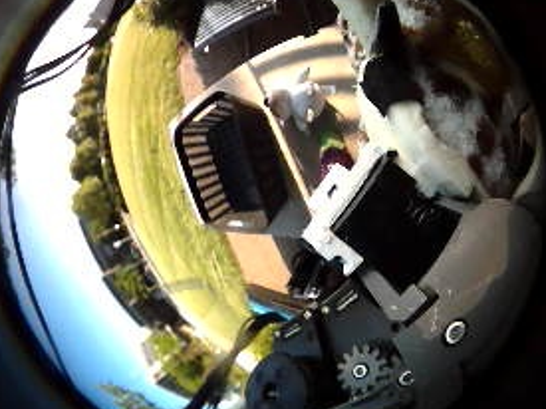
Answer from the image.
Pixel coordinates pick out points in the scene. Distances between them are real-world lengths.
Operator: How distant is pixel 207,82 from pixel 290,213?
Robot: 1314 mm
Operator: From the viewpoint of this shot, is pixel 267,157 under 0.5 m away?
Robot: yes
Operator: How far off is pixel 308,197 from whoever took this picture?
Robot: 427 mm
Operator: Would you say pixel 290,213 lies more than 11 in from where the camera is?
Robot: yes
